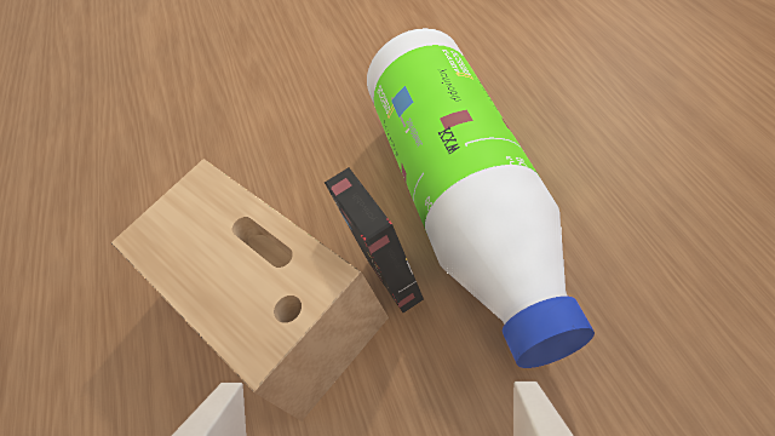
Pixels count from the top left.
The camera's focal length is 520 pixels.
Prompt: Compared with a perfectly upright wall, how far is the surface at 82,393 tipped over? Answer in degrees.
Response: 90°

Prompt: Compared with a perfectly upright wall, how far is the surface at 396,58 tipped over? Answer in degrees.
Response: 70°

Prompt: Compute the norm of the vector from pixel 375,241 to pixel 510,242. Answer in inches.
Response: 2.0 inches

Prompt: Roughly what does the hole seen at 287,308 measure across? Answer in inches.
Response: 0.4 inches

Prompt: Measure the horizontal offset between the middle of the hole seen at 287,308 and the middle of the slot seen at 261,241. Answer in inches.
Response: 1.4 inches

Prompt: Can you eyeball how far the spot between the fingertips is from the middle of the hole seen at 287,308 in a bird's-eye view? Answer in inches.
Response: 2.7 inches

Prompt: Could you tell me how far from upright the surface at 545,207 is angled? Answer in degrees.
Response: 38°

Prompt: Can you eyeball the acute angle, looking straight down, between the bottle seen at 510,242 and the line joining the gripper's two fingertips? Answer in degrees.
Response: 73°

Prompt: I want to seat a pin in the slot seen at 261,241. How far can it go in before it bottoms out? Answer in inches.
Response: 0.6 inches

